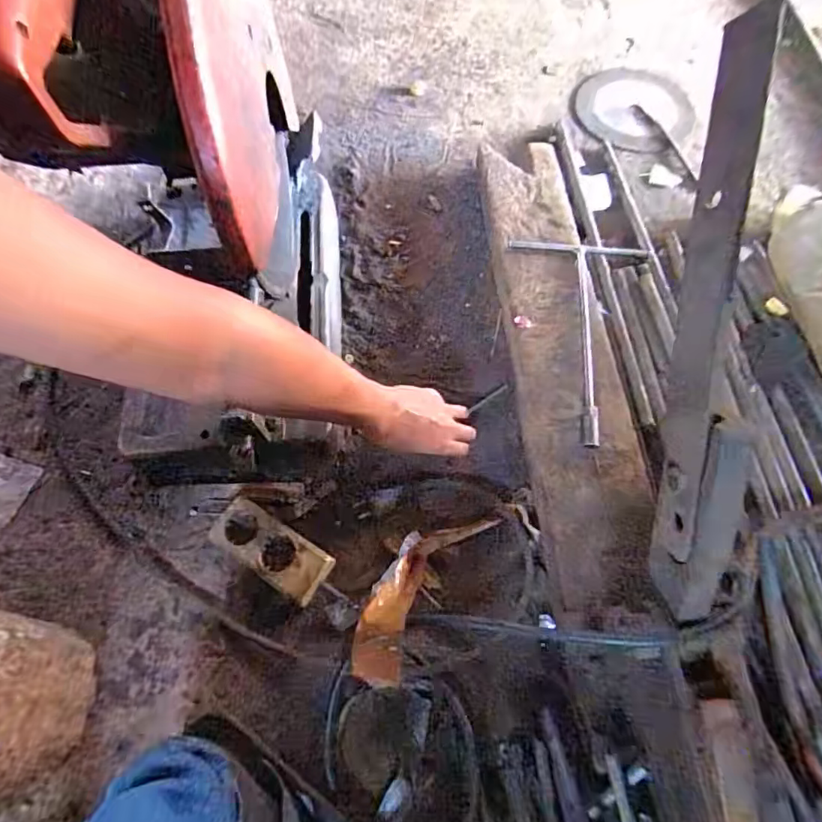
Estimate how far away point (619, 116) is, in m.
0.949
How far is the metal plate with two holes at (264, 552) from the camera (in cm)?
60.0
